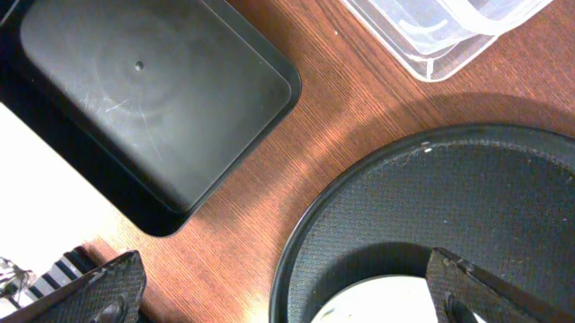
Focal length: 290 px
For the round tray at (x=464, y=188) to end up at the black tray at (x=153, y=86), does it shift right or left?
left
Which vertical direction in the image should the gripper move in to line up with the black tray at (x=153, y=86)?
up
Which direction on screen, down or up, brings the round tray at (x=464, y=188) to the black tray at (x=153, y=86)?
up
